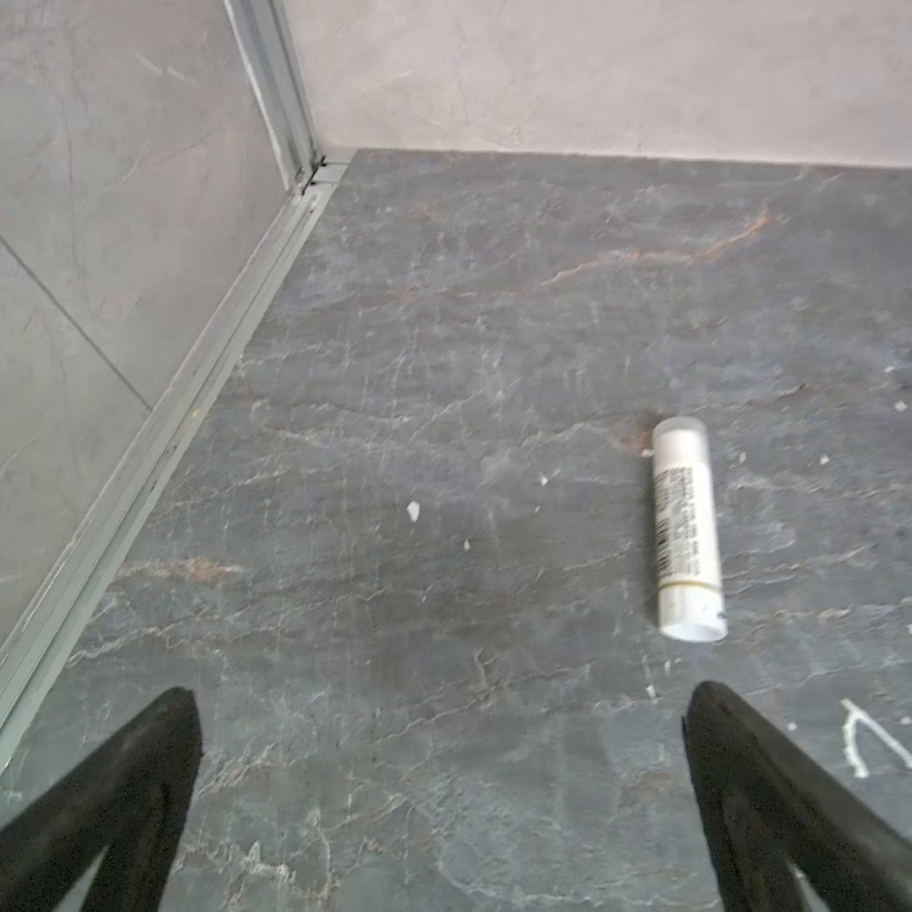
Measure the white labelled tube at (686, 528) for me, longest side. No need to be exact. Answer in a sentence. At its longest, the white labelled tube at (686, 528) measures roughly 0.10 m.
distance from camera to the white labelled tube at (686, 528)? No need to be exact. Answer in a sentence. The depth of the white labelled tube at (686, 528) is 0.23 m.
